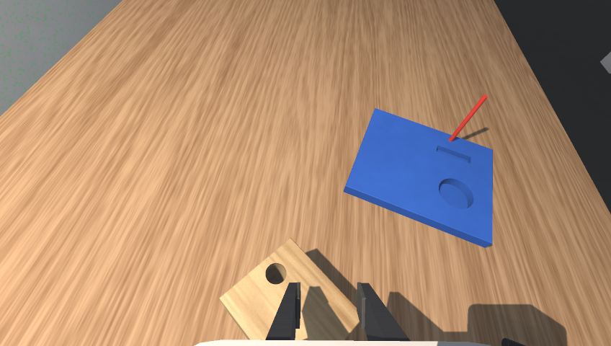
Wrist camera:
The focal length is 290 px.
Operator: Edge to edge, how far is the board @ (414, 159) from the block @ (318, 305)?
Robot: approximately 86 mm
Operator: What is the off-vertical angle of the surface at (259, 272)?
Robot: approximately 90°
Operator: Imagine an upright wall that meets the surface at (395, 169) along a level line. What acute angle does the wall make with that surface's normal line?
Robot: approximately 0°
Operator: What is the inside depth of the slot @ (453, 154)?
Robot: approximately 6 mm
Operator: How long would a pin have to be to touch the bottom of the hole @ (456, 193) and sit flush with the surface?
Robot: approximately 10 mm
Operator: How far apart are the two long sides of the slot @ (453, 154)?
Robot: approximately 10 mm
